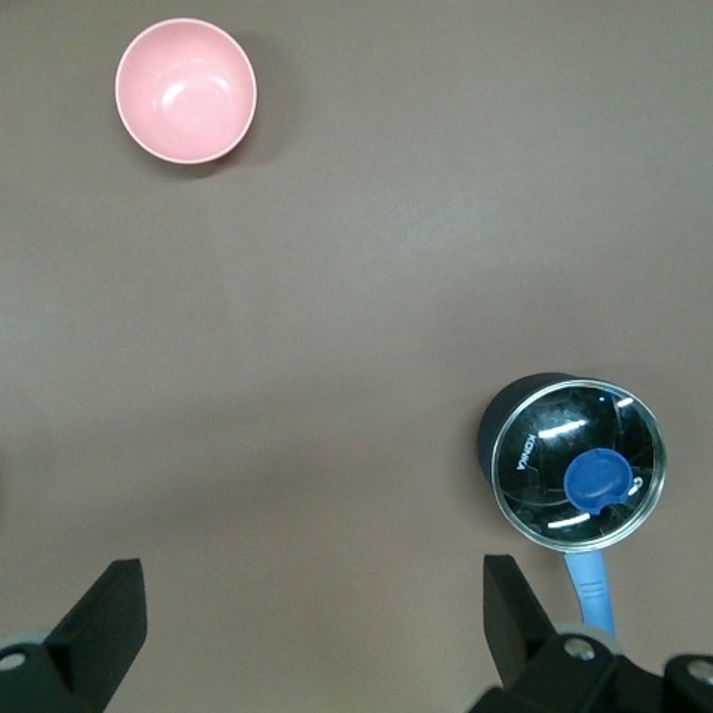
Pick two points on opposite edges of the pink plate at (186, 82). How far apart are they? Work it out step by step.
Physical span ≈ 13.9 cm
Opposite edges: (116, 90), (256, 90)
Span in pixels = 256 − 116 = 140 px
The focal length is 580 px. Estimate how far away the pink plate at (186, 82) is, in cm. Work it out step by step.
Distance from the camera = focal length × physical span / span in pixels = 580 × 13.9 / 140 = 57.6 cm
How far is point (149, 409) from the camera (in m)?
0.64
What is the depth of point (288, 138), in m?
0.61
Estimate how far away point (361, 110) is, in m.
0.60
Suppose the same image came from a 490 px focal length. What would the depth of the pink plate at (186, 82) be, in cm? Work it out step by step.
Distance from the camera = focal length × physical span / span in pixels = 490 × 13.9 / 140 = 48.6 cm
